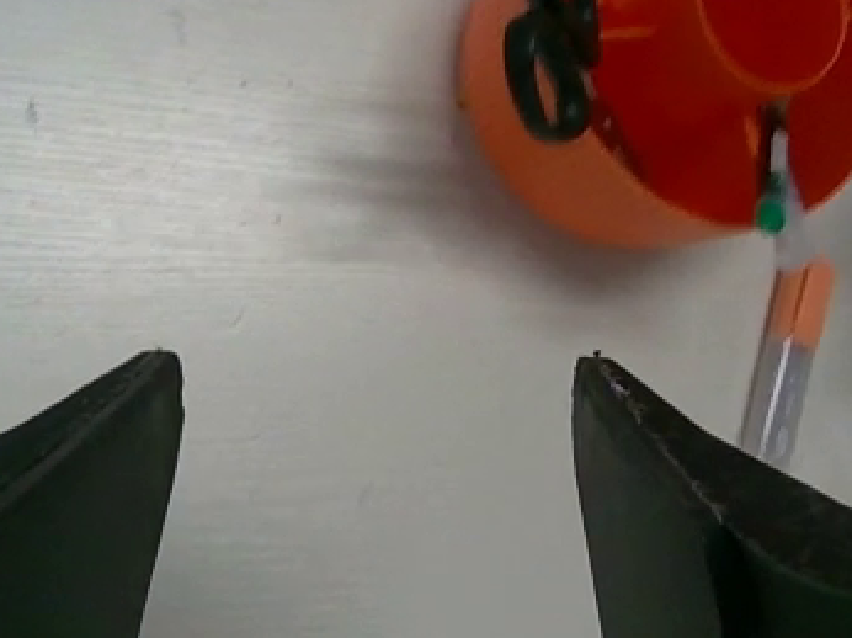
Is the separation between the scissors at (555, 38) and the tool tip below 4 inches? nope
